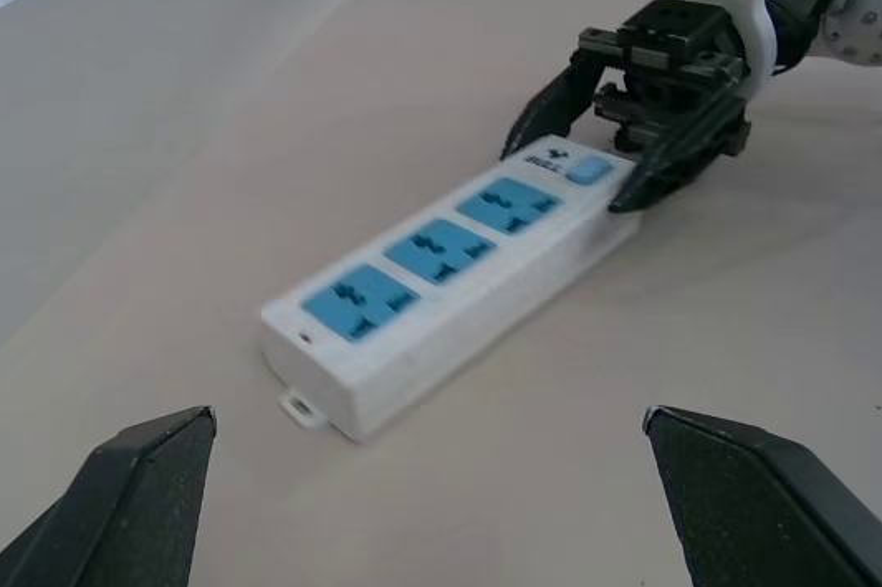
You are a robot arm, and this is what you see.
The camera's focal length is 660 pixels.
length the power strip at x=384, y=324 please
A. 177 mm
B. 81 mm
A
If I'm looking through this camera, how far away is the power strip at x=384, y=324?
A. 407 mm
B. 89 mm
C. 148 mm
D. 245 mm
D
